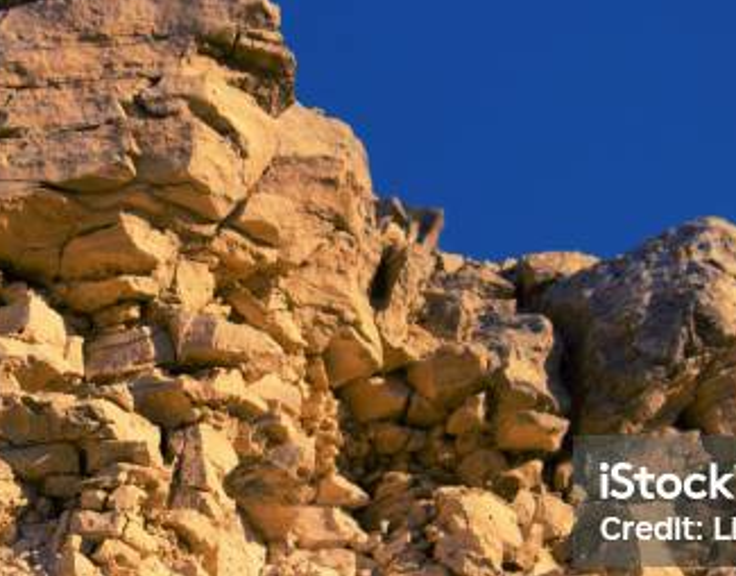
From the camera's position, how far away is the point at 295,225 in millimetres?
26707

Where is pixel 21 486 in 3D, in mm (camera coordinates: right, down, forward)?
(-2787, 1595, 23850)

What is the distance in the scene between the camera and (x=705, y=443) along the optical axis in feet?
89.5

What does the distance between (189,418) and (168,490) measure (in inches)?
35.0

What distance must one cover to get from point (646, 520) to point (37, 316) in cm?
572

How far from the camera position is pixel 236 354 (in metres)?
25.7

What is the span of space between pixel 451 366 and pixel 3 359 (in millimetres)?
4594

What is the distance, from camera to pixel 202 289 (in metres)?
26.0

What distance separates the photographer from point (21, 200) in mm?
25459

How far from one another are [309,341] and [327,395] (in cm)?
54

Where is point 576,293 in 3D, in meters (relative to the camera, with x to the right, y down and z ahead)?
(2.04, 0.06, 28.91)

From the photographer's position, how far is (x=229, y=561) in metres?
24.5

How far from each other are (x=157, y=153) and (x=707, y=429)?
581cm

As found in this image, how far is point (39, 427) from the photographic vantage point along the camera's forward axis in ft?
79.1

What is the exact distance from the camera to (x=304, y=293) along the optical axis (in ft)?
87.7

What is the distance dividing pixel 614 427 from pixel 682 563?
1.79 metres

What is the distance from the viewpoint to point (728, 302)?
27.9 m

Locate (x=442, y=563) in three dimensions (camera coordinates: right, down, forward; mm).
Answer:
(648, 2386, 25592)
